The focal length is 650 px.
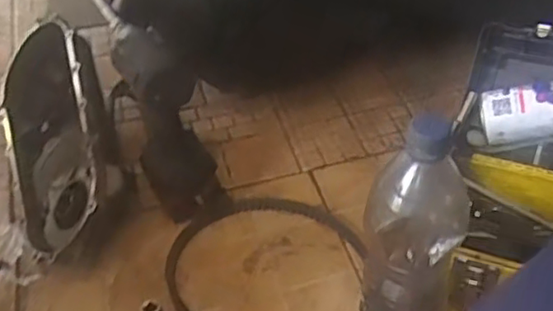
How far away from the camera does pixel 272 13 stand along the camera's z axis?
0.98 meters

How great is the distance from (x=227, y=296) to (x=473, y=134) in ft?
1.22

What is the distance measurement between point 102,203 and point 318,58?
1.357 ft

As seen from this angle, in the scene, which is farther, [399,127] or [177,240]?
[399,127]

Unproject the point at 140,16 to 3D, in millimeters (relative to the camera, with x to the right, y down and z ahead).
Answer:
(-203, -209, 1042)

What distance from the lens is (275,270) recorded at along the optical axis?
0.82 metres

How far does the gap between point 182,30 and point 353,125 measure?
11.86 inches

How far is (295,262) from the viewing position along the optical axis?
2.707ft

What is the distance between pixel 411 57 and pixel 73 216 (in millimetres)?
550

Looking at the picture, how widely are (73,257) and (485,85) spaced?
57.1 cm

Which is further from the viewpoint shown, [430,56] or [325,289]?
[430,56]

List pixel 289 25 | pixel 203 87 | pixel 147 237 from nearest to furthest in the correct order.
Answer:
pixel 147 237 < pixel 289 25 < pixel 203 87

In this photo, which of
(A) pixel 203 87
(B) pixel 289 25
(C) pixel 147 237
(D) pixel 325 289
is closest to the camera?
(D) pixel 325 289

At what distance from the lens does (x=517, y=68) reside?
824 millimetres

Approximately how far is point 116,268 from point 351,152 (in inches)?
14.69

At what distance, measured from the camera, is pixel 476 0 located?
1.27m

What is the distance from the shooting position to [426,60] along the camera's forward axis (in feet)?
3.36

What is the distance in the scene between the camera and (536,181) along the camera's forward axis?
0.75 metres

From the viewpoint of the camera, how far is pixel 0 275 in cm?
82.5

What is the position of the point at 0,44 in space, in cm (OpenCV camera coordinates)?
(-49.1, -19.6, 125.2)

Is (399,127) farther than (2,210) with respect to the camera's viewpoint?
Yes

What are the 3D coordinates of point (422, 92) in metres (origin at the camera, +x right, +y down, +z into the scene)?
(0.241, -0.102, 1.056)

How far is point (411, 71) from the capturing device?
103.2cm
